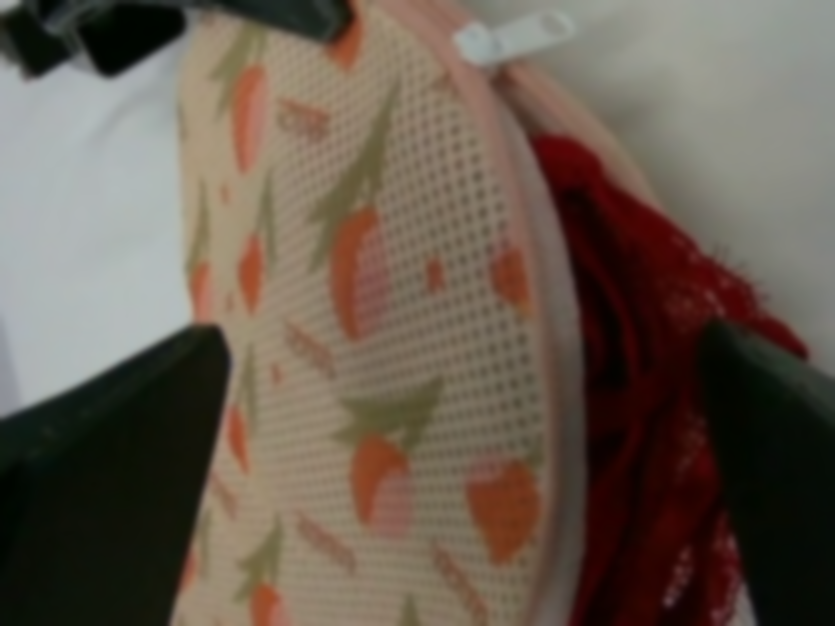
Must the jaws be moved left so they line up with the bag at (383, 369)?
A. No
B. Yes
B.
